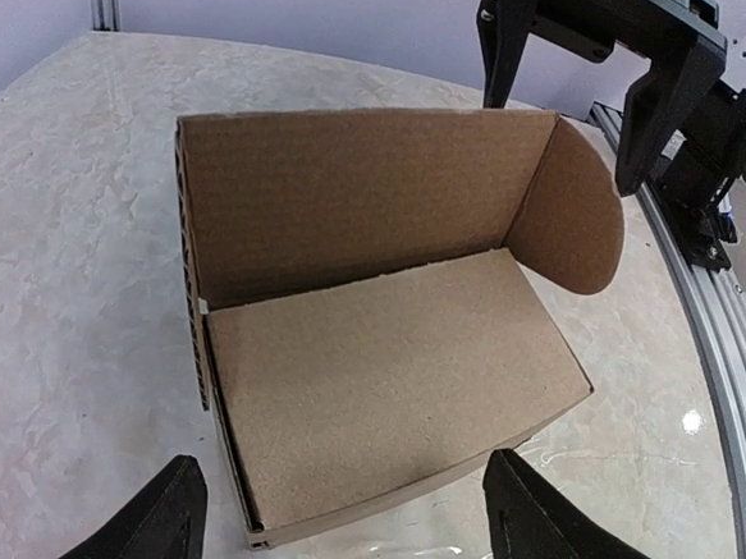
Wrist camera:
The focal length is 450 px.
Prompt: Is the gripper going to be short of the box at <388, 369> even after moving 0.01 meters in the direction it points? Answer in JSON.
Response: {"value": true}

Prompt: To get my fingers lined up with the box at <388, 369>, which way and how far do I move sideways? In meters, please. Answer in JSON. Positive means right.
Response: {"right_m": 0.012}

